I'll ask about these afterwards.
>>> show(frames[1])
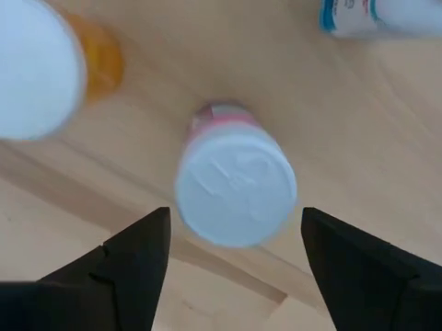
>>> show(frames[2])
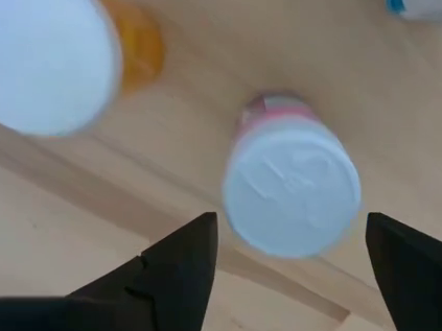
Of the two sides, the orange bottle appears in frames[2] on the left.
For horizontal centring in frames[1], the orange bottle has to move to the right.
